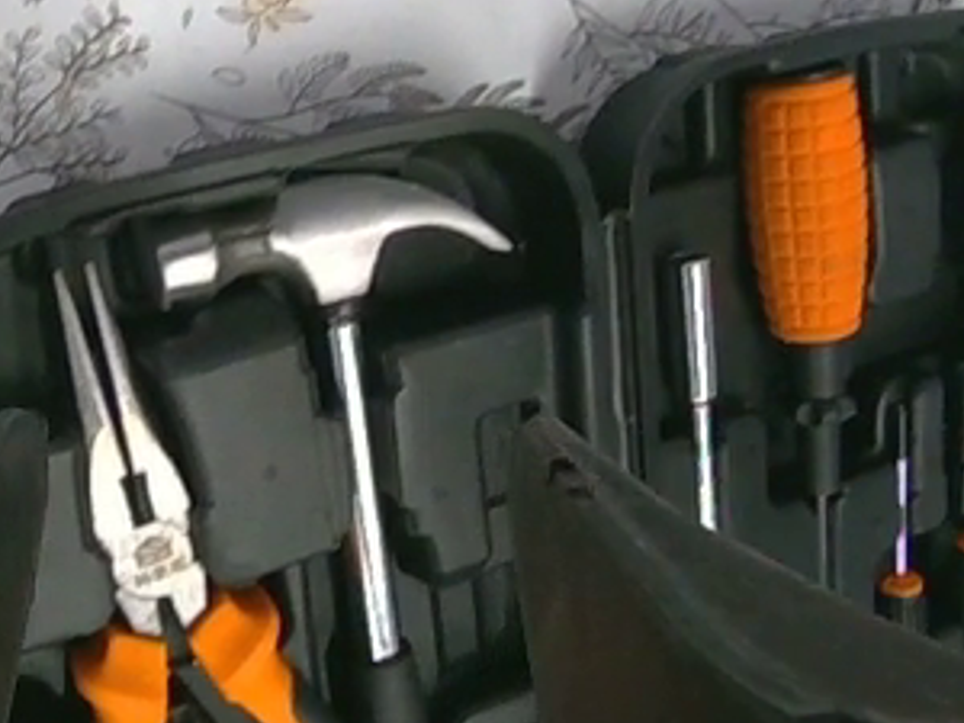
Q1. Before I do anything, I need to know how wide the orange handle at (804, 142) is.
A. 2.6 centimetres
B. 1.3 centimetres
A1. A

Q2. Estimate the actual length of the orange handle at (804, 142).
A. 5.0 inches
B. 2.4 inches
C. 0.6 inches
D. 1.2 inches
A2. B

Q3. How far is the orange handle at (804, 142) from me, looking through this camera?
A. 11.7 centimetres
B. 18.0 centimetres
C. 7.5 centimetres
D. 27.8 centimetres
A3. D

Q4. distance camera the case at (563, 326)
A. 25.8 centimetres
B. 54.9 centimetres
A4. A

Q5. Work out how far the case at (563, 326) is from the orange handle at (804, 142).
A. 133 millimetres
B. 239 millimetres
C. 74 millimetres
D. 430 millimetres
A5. C

